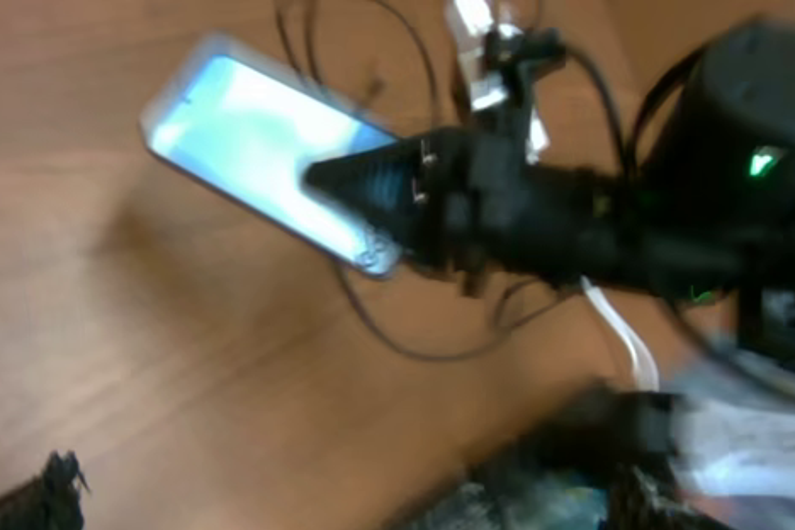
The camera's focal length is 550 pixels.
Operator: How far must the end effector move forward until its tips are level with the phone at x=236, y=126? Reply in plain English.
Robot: Looking down the gripper's axis, the fingertips are behind the phone at x=236, y=126 by 24.0 cm.
